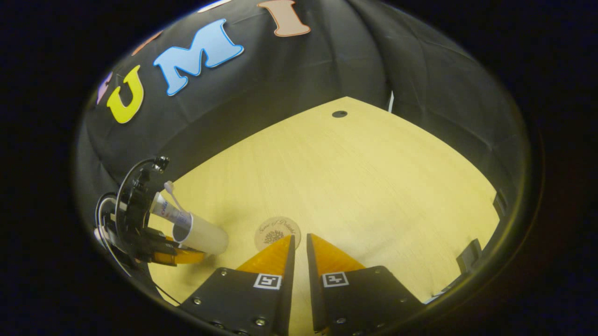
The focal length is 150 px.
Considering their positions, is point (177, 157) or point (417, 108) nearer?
point (417, 108)

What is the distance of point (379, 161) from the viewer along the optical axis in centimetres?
28.9

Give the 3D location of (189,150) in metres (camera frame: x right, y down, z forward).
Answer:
(-0.477, -0.104, 0.516)

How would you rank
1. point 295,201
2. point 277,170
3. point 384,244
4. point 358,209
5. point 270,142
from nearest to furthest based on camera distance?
1. point 384,244
2. point 358,209
3. point 295,201
4. point 277,170
5. point 270,142

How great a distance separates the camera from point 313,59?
1.426ft

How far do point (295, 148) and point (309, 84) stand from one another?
13.47 inches

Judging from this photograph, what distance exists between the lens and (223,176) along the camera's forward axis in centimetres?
43.7

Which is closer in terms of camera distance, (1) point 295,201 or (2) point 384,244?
(2) point 384,244

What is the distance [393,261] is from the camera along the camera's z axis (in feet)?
0.49

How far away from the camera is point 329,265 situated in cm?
8.5

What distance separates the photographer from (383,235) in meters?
0.19

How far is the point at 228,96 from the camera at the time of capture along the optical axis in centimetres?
43.5

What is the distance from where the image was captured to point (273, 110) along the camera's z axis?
1.768 feet

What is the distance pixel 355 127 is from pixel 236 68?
462 millimetres

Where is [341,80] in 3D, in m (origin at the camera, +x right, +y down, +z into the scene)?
(0.181, -0.453, 0.521)

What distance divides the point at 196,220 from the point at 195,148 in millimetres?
464

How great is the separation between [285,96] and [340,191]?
1.524ft

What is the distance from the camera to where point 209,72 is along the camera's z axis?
339 mm

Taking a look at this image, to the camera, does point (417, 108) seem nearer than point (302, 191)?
No

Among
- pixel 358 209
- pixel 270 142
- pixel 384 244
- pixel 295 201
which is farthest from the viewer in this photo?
pixel 270 142

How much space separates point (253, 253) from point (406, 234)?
265 millimetres

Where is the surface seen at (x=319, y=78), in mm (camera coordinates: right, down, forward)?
(80, -435, 499)

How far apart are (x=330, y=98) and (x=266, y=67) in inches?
12.34
